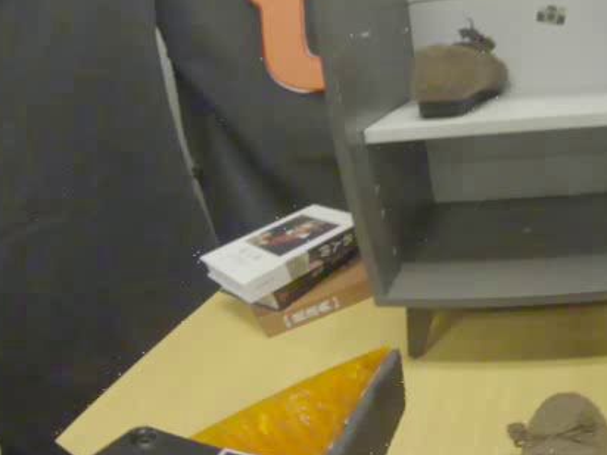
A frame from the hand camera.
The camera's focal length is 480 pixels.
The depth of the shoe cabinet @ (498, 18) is 22.6 in.
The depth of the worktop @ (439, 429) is 18.4 in.
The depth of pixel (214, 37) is 39.6 in.
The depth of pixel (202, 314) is 33.8 in.
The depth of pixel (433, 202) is 29.0 in.
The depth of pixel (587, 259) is 18.6 in.
